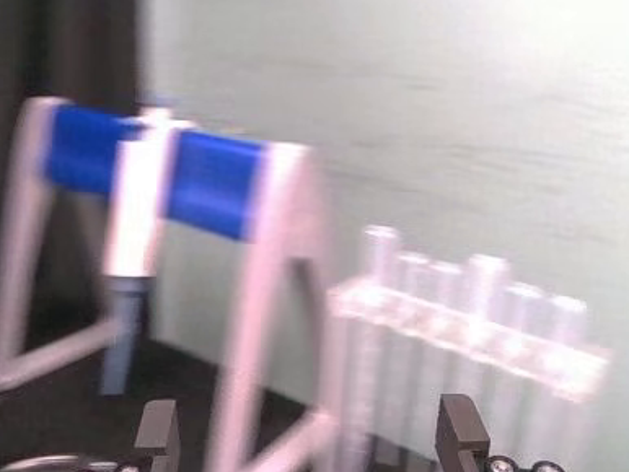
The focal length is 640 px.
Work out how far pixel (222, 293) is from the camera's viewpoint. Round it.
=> About 106 centimeters
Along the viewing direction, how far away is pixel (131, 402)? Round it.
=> About 60 centimeters
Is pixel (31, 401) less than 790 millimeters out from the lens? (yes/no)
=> Yes
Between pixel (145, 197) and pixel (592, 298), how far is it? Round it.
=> About 53 centimeters
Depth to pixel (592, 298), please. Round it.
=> About 75 centimeters
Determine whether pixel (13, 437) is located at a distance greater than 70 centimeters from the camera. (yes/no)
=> No
